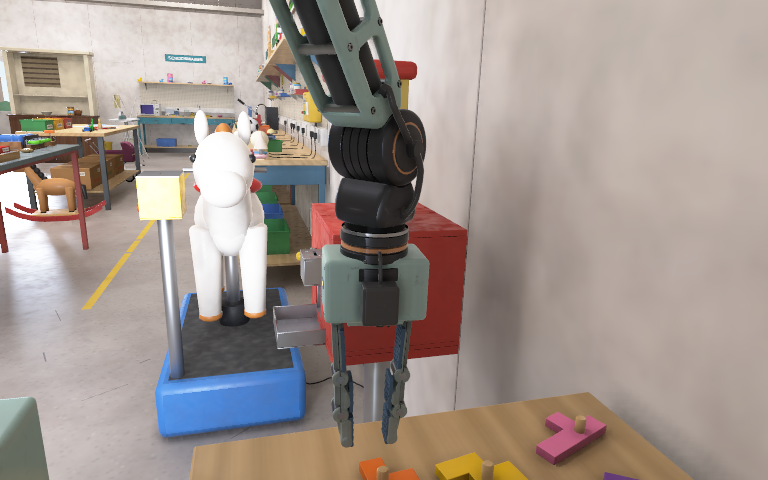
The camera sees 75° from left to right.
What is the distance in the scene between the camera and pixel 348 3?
35.7 cm

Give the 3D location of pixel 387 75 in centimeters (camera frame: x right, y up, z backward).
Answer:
(0.3, 13.2, -40.1)

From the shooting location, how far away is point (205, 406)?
186.4 centimetres

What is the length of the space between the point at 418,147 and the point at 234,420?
178.1 cm

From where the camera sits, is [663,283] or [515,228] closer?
[663,283]

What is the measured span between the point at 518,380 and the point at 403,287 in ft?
2.23

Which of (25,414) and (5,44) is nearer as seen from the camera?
(25,414)

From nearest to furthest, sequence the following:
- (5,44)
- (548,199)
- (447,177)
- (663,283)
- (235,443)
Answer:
1. (235,443)
2. (663,283)
3. (548,199)
4. (447,177)
5. (5,44)

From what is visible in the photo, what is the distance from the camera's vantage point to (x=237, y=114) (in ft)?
40.42

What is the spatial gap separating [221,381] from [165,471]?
1.107 feet

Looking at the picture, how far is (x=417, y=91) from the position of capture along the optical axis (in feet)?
5.09

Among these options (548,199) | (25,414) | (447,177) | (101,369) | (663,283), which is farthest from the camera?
(101,369)

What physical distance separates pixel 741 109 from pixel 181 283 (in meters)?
3.46

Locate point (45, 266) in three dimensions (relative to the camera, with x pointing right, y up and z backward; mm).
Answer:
(-2522, -197, -3727)

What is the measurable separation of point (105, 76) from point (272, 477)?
13092mm

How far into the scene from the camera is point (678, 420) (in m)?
0.65

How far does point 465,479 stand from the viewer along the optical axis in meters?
0.56

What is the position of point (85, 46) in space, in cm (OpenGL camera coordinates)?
(-663.9, 430.4, -1112.6)

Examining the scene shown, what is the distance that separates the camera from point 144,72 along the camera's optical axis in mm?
11559

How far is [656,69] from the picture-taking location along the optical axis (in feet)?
2.16

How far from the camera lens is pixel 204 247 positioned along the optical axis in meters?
2.06

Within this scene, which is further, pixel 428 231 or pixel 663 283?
pixel 428 231

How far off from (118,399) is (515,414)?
197.1 cm
